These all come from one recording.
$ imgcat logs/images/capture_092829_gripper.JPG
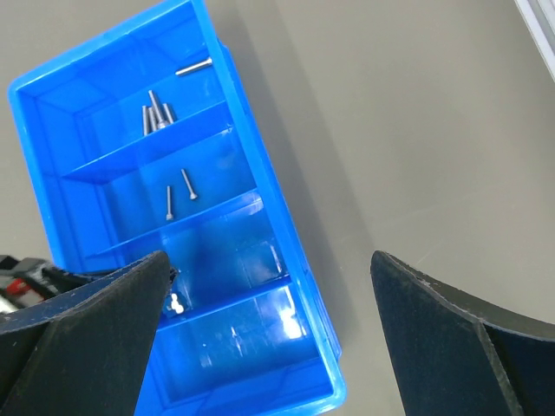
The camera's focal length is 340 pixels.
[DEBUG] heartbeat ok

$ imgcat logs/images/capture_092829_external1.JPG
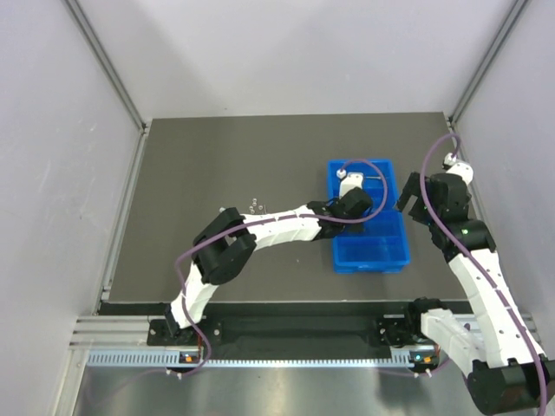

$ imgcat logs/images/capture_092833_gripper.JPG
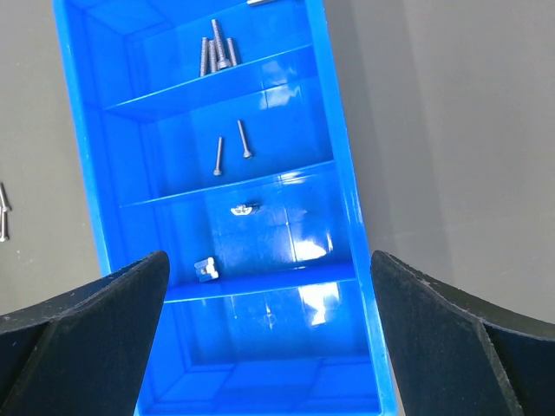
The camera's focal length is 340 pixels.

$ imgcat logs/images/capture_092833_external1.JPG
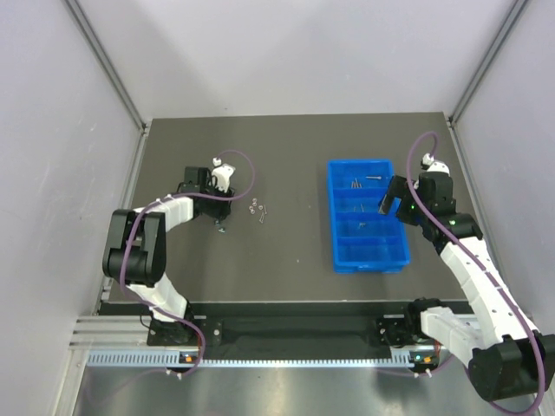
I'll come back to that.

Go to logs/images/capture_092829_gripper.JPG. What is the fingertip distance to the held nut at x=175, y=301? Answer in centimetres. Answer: 23.4
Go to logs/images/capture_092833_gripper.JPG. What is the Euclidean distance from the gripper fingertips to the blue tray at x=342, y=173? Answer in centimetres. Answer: 8.5
